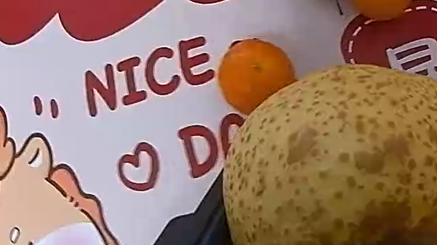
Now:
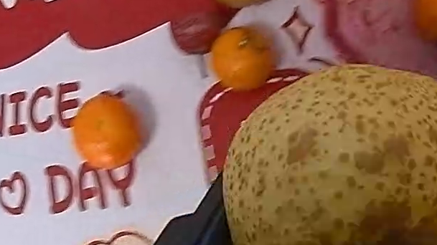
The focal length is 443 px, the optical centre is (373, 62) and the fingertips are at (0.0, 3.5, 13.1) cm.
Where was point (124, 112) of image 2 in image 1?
[277, 52]
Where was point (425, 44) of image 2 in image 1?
out of view
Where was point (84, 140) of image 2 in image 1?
[235, 87]
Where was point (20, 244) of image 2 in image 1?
[155, 221]
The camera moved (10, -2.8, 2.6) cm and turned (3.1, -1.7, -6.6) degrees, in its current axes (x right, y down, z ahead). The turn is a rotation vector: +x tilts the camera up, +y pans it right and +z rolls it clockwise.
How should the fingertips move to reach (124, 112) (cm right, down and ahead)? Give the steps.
Match in image 1: (277, 52)
Lens distortion: too large to triangulate
Estimated depth ≈ 23.3 cm
Right of the camera ≈ -14.9 cm
Down from the camera ≈ 3.0 cm
From the fingertips = (right, down, depth) − fingertips = (-14.9, 3.0, 23.3) − (0.0, 3.5, 13.1) = (-14.9, -0.5, 10.2) cm
If I closed now, would that point be between the fingertips? no
